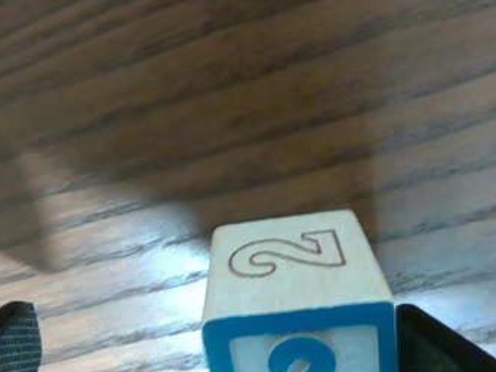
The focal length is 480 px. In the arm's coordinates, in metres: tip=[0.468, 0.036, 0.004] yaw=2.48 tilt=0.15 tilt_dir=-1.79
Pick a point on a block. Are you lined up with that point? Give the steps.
Block: at (298, 329)
Going straight down, the gripper lands at: (203, 327)
Offset right in the picture: about 0.015 m
Offset up in the picture: about 0.014 m
Picture right, in the arm's axes = (cos(yaw), sin(yaw)) = (cos(2.48), sin(2.48)) = (-0.789, 0.614)
Picture up, in the arm's axes = (-sin(yaw), cos(yaw)) = (-0.614, -0.789)
Move = offset right * picture right + offset up * picture up = 0.015 * (-0.789, 0.614) + 0.014 * (-0.614, -0.789) = (-0.020, -0.002) m
Target = tip + move = (0.468, 0.036) + (-0.020, -0.002) = (0.448, 0.034) m
Distance to move = sqrt((-0.020)^2 + (-0.002)^2) = 0.02010 m
Lined up (within 0.02 m)? 0.02010 >= 0.02, so no
